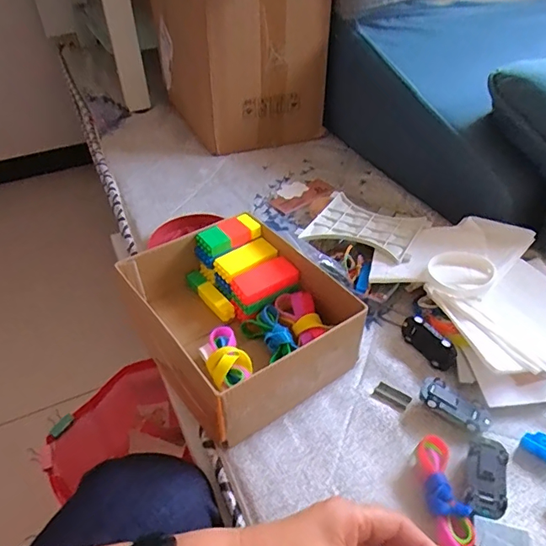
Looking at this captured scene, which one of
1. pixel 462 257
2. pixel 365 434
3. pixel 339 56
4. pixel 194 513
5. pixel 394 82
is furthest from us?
pixel 339 56

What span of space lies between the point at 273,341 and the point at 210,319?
0.311 ft

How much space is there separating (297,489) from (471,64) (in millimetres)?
704

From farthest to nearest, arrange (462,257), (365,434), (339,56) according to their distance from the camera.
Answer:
(339,56) > (462,257) > (365,434)

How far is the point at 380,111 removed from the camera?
81.6 centimetres

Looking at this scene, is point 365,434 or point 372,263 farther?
point 372,263

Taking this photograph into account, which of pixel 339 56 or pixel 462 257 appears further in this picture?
pixel 339 56

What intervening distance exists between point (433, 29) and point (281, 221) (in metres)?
0.421

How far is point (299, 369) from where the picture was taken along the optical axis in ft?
1.449

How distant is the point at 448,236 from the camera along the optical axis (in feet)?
1.973

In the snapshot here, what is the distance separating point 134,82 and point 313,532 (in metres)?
0.948

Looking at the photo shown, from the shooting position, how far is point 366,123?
0.853m

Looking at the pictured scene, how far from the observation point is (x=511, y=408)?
45.6 centimetres

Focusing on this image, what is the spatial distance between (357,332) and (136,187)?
1.571 ft

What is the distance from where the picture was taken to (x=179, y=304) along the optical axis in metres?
0.568

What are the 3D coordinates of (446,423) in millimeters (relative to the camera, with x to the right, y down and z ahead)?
(161, 139, 456)

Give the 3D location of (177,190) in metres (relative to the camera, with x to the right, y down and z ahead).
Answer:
(-0.152, -0.132, 0.782)

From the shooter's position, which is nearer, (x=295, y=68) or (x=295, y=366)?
(x=295, y=366)

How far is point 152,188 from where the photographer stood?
78.5 centimetres

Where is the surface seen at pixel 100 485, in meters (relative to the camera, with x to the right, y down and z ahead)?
(-0.141, 0.175, 0.404)

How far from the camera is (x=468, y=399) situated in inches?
18.10

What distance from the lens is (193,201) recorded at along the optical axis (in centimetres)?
75.9

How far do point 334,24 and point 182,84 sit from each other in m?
0.313
